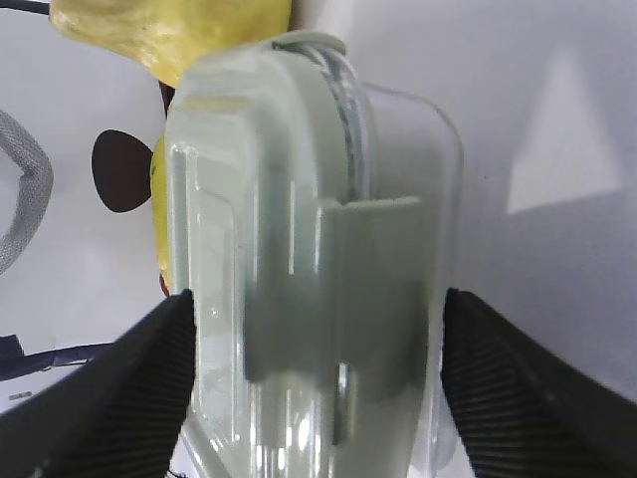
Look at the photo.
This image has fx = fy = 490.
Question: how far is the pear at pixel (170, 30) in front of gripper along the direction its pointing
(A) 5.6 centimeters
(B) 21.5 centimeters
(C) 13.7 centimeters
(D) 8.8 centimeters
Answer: (D)

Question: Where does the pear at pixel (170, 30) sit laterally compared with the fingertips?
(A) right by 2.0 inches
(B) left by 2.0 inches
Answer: (B)

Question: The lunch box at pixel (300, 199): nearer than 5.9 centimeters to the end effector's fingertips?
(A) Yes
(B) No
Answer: (A)

